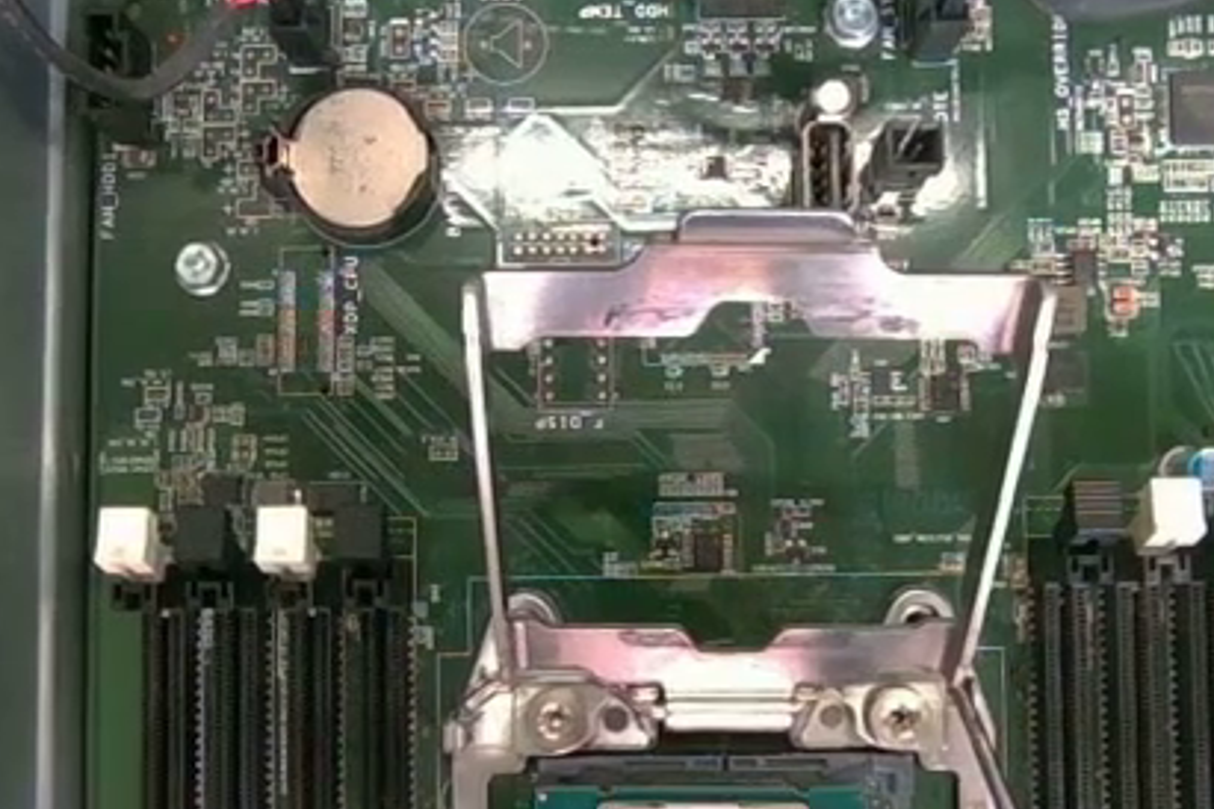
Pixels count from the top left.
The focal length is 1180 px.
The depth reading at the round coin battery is 16.4 cm.
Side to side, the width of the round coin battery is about 2.3 cm.
